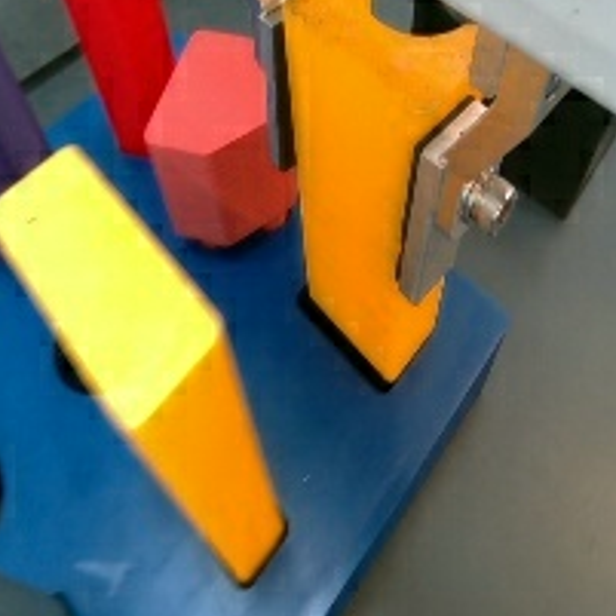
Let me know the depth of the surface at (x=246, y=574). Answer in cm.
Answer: 15.7 cm
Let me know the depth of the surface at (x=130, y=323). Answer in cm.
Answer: 8.5 cm
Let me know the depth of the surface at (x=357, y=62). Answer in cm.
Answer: 11.5 cm
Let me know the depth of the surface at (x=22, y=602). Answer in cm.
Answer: 13.5 cm
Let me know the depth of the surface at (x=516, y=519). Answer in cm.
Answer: 21.0 cm
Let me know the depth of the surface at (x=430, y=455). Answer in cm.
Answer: 18.3 cm
